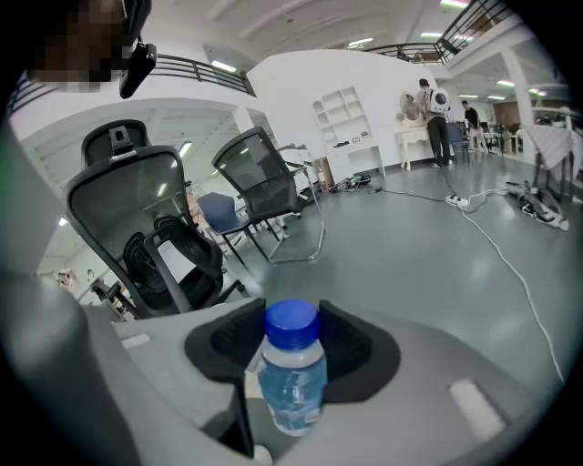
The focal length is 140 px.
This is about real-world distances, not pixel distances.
direct distance the point at [234, 194]–the point at [261, 212] = 5.5 m
direct distance the point at [400, 146]–the point at [281, 236] = 3.1 m
direct distance the point at [344, 177]–the point at [287, 283] = 2.4 m
